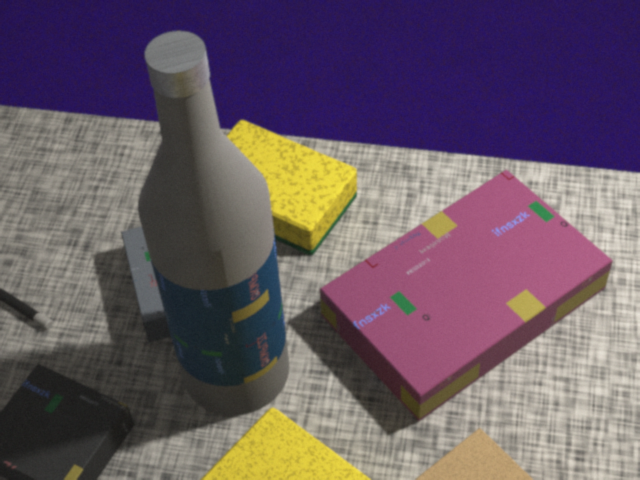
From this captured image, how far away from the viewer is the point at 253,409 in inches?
30.28

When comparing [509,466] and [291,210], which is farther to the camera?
[291,210]

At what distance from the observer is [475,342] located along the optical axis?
757mm

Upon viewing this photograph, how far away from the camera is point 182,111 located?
568mm

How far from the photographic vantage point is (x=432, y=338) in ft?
2.494

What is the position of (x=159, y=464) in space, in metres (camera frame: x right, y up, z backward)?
(-0.107, -0.150, -0.750)

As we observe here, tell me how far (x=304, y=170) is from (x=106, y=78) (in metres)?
1.546

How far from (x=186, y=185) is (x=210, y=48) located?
180.4 centimetres

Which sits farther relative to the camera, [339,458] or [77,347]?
[77,347]

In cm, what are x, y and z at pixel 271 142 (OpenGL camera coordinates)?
(-3.8, 7.6, -87.9)

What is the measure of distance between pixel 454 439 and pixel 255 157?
0.883 feet

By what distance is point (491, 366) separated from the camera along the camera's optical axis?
779 mm

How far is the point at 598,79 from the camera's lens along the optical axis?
88.95 inches

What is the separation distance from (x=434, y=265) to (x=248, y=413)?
167 mm

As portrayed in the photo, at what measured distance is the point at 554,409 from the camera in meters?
0.764

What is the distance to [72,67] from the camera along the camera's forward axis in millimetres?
2343

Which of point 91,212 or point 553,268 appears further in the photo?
point 91,212
